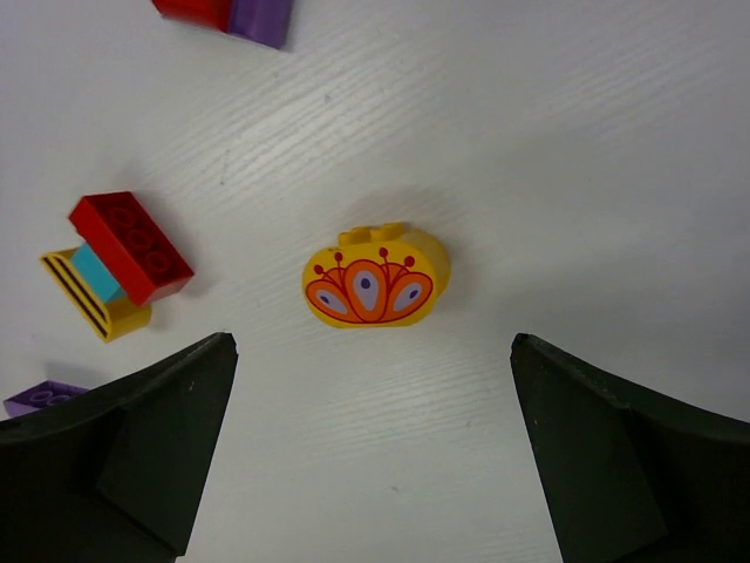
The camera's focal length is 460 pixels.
- The purple brick at (259, 20) is fixed in place; which horizontal direction should the small teal brick at (84, 260) be shifted to reach it? Return JSON.
- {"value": "right"}
- If the gripper were moved 2 inches forward, would its fingertips pass beyond the purple brick at (259, 20)? Return JSON.
- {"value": false}
- Which direction on screen, down or up, brings the purple brick at (259, 20) to the small teal brick at (84, 260)? Return JSON.
- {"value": "down"}
